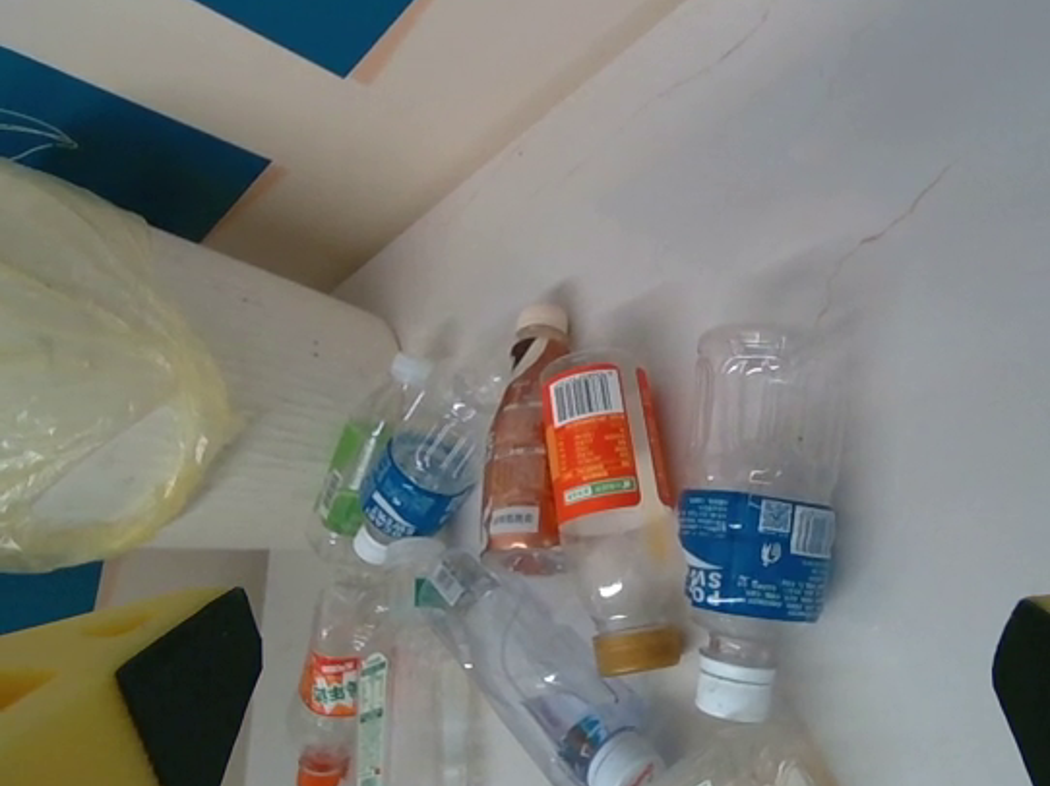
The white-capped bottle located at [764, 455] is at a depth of 12.2 inches.
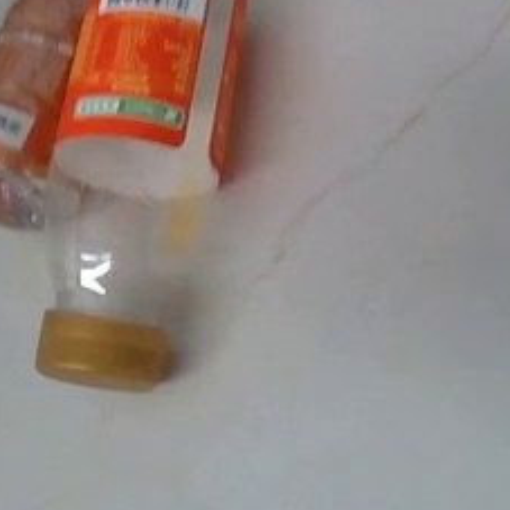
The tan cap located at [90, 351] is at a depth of 10.5 inches.
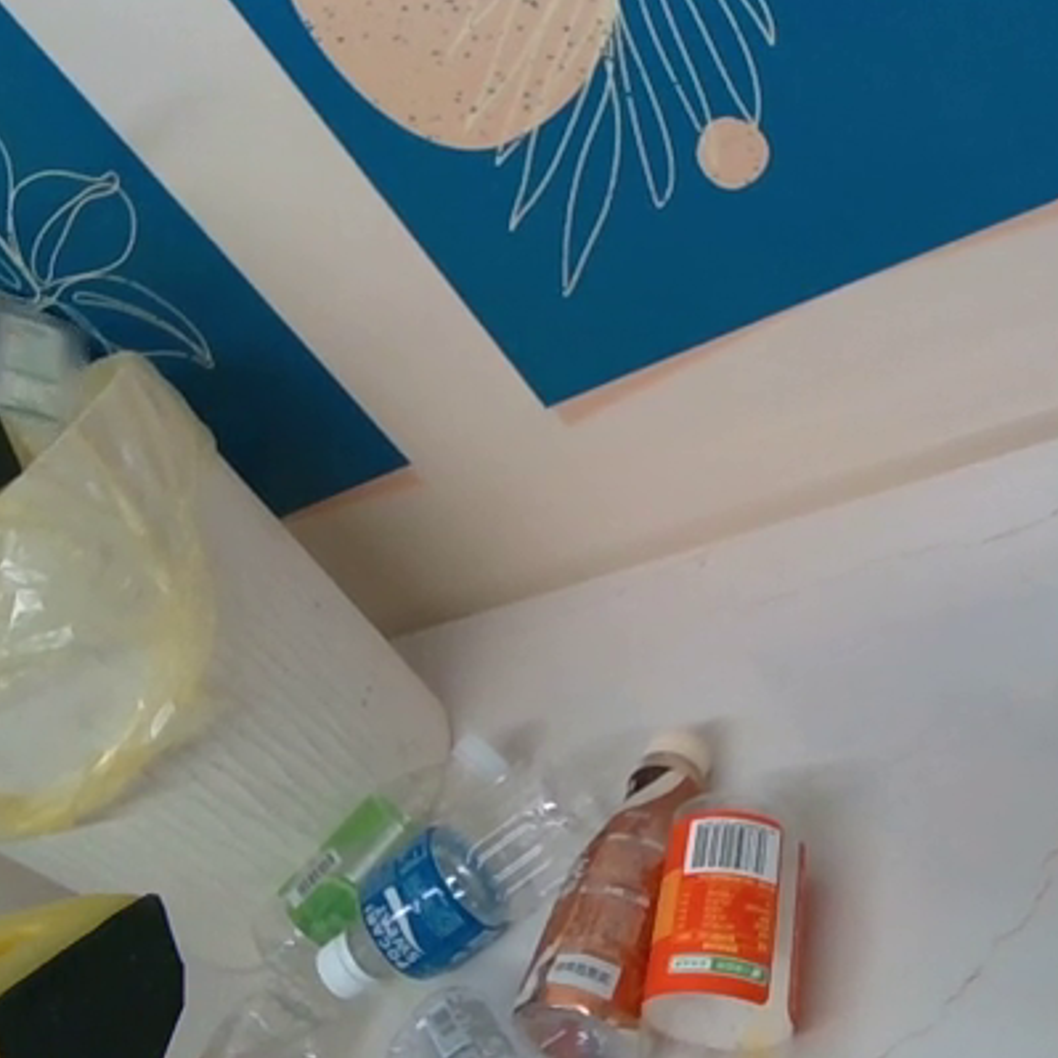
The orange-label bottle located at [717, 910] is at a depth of 15.5 inches.
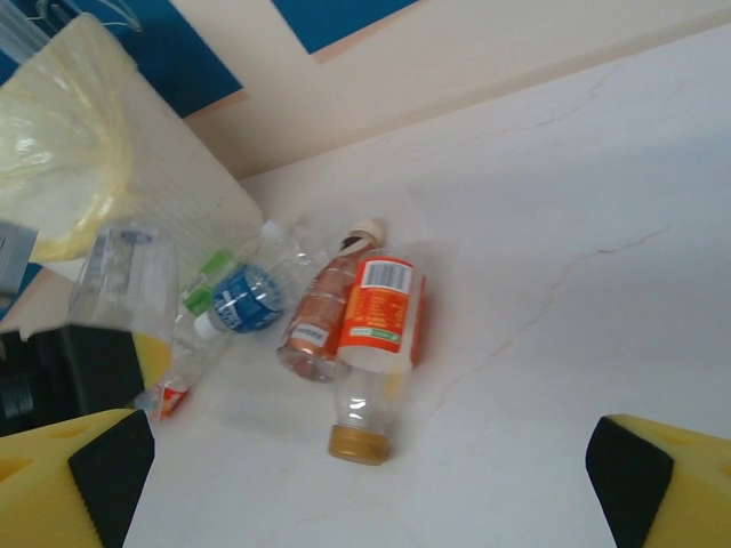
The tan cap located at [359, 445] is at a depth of 11.6 inches.
